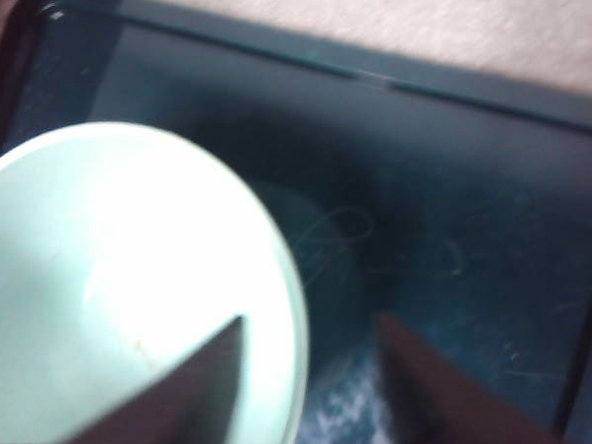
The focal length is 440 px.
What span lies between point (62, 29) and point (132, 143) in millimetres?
101

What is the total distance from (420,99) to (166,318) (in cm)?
12.2

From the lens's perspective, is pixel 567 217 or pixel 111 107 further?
pixel 111 107

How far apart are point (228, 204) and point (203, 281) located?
0.160ft

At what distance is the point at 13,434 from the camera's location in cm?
14.5

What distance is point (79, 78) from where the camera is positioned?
191 millimetres

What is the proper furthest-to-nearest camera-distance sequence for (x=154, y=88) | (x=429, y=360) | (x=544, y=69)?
(x=154, y=88), (x=544, y=69), (x=429, y=360)

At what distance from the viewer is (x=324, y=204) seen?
0.533ft

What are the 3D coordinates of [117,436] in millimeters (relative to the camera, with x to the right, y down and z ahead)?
(-28, 33, 70)

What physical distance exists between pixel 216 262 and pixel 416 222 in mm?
72

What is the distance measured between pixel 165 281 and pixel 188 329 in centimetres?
2.0

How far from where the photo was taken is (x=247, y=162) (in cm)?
17.1

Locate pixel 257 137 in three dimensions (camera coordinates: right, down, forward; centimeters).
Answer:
(-1.5, -3.2, 17.0)

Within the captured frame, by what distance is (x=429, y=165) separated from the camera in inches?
6.07

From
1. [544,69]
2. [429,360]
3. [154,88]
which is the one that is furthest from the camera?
[154,88]

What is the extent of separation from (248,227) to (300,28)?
0.096 meters

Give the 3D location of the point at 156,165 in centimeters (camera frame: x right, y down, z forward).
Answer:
(-4.3, -1.7, 13.9)

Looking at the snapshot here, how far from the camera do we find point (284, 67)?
16.9 centimetres

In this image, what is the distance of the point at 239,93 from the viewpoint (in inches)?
6.81

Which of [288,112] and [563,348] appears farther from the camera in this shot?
[288,112]

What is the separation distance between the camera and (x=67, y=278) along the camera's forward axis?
0.163 meters

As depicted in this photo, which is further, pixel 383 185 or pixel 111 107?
pixel 111 107

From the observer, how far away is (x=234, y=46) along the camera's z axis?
174 millimetres
